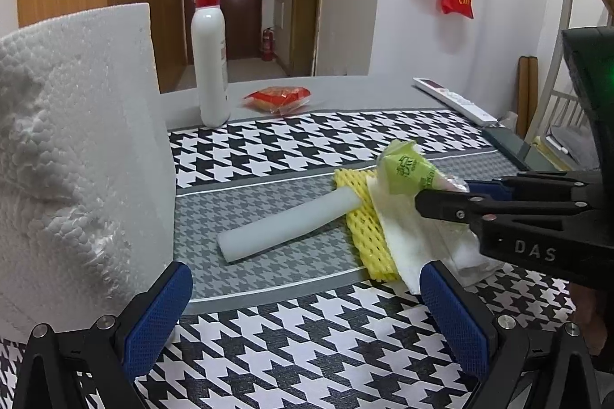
Suppose someone at the camera is told the pack is rightward of the white foam tube. Were they told the truth?
=> Yes.
If the pack were nudged slightly leftward in the image, would it get farther sideways from the white foam tube?
=> No.
